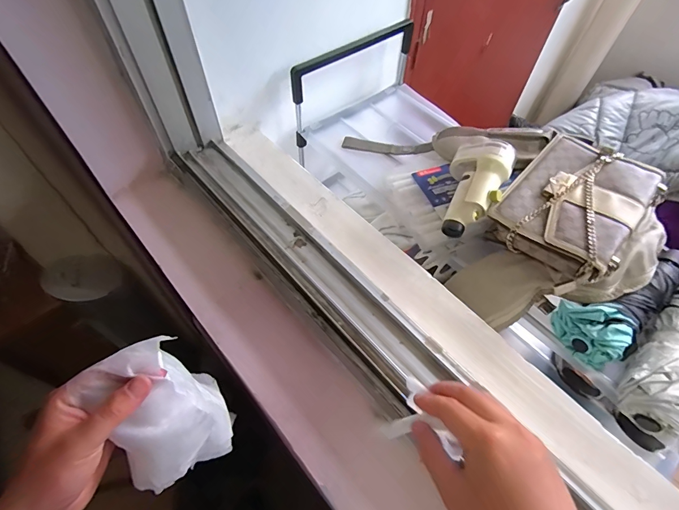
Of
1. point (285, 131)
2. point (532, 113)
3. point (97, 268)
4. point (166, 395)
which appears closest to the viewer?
point (166, 395)

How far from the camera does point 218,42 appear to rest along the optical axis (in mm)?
526

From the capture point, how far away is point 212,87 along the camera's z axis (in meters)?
0.55

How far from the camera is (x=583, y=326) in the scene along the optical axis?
462 millimetres

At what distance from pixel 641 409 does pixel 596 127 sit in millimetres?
1209

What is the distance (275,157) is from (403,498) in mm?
506

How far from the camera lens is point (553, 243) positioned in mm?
472

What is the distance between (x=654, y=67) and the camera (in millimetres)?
1387

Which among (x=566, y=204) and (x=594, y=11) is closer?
(x=566, y=204)

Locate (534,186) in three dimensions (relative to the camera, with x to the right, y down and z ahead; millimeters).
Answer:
(280, -98, 534)

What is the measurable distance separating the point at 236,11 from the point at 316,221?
315 millimetres

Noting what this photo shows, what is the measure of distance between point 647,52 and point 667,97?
25.1 cm

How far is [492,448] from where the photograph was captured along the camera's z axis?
24.4 centimetres

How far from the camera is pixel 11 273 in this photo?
1.14 metres

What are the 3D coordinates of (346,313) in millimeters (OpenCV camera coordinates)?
(8, 68, 436)

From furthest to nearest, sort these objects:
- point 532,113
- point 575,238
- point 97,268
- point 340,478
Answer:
1. point 532,113
2. point 97,268
3. point 575,238
4. point 340,478

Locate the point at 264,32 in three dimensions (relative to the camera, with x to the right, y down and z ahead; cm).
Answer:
(-11.6, -34.5, 57.6)

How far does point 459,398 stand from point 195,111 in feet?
1.72

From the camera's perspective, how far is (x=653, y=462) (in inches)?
22.66

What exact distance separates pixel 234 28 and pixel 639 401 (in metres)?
0.70

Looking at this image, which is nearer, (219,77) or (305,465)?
(305,465)

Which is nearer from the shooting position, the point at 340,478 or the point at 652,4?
the point at 340,478

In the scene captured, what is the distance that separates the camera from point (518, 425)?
25.7 cm
